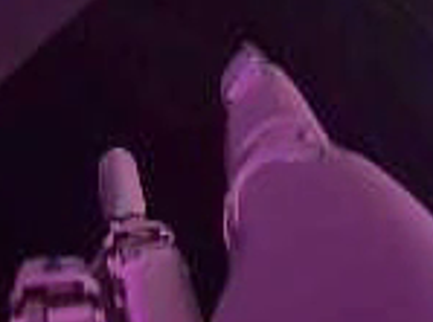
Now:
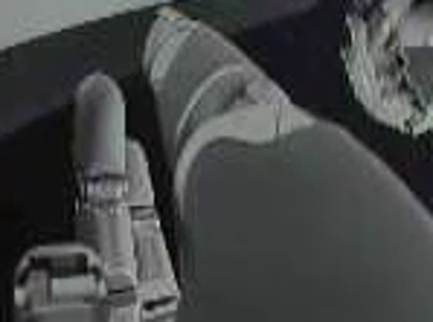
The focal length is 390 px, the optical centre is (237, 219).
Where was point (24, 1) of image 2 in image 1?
out of view
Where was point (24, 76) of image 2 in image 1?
out of view
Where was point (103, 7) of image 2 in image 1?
out of view
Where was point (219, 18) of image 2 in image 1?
out of view
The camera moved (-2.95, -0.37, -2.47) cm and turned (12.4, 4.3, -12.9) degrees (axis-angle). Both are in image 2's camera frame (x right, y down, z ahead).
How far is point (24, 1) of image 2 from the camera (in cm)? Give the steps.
Same point in image 1: out of view, so can't triangulate
Estimated depth ≈ 18.1 cm
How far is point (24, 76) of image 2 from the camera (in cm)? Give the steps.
Same point in image 1: out of view, so can't triangulate
Estimated depth ≈ 25.0 cm
